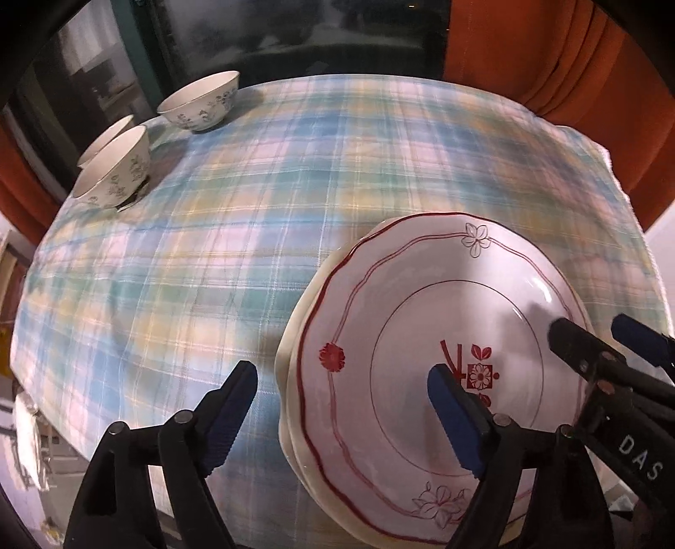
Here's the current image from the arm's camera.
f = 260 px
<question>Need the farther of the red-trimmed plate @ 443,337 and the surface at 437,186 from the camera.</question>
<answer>My answer is the surface at 437,186.</answer>
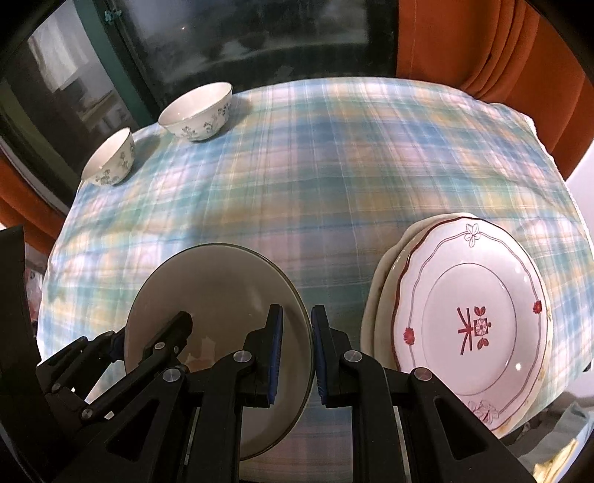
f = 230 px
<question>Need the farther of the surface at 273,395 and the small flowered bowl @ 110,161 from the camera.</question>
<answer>My answer is the small flowered bowl @ 110,161.</answer>
